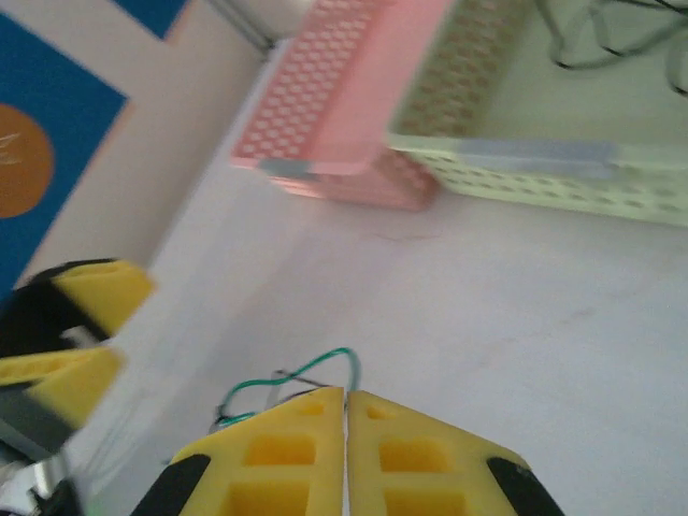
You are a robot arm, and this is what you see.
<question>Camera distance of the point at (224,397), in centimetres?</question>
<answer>Looks like 40.9 cm.</answer>
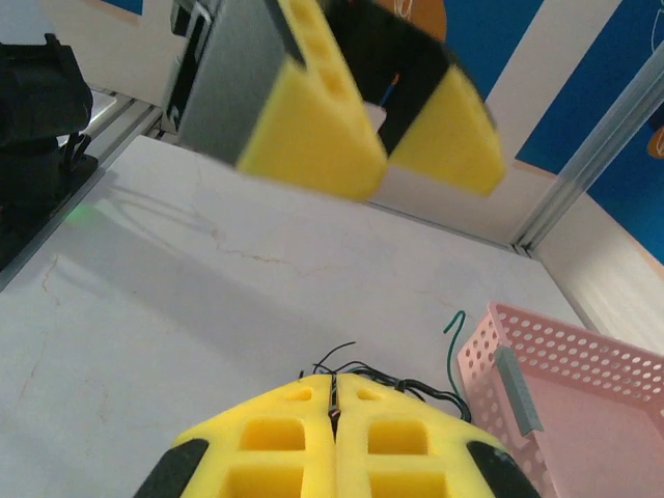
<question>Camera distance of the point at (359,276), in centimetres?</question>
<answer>Looks like 50.5 cm.</answer>
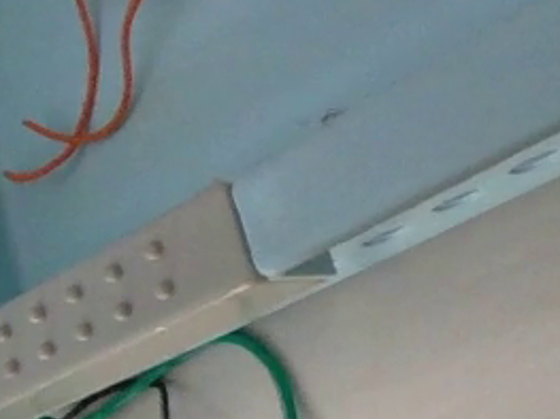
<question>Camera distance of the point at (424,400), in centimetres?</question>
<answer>Looks like 16.0 cm.</answer>
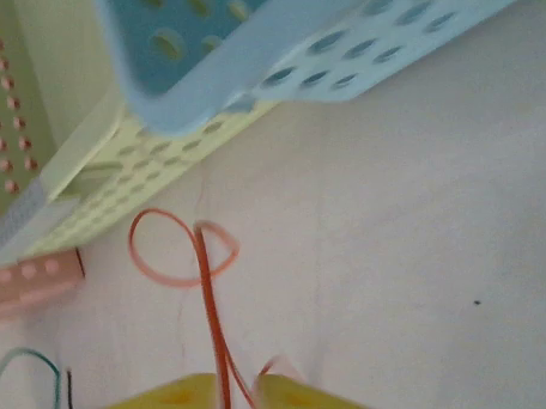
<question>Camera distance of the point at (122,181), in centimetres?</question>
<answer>Looks like 18.7 cm.</answer>
